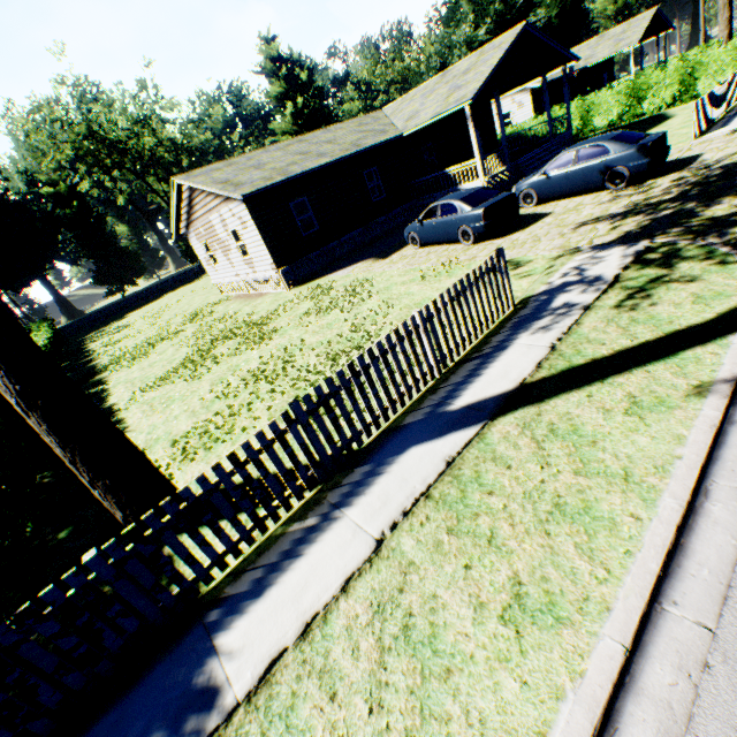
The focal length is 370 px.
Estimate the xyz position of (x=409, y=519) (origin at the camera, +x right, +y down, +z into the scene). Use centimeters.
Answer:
(45, 165, 402)

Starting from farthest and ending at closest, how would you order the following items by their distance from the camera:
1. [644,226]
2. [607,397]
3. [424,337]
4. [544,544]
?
1. [644,226]
2. [424,337]
3. [607,397]
4. [544,544]

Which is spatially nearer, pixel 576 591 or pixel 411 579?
pixel 576 591

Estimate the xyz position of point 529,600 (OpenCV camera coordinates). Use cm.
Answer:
(129, 186, 295)

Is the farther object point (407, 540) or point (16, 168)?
point (16, 168)

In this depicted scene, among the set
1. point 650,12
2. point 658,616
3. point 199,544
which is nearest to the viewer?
point 658,616

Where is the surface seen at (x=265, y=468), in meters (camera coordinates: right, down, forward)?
(-1.27, 1.23, 4.55)

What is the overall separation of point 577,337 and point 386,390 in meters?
3.10

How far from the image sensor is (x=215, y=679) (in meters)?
3.33

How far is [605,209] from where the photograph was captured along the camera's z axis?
11.0m

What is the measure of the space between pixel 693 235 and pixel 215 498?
9.74m

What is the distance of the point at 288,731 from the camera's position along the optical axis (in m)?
2.80

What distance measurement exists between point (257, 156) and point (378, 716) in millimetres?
23132

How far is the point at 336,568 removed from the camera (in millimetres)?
3854

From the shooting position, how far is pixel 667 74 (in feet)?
71.6

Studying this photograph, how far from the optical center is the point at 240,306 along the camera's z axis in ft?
63.4

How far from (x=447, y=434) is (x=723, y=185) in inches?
394

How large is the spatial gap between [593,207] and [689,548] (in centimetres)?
1155

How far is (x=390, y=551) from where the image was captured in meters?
3.78

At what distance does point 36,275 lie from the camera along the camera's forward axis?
2153 inches

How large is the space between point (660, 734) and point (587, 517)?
4.68ft

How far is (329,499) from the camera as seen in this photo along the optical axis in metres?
4.75

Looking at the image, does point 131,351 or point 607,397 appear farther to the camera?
point 131,351
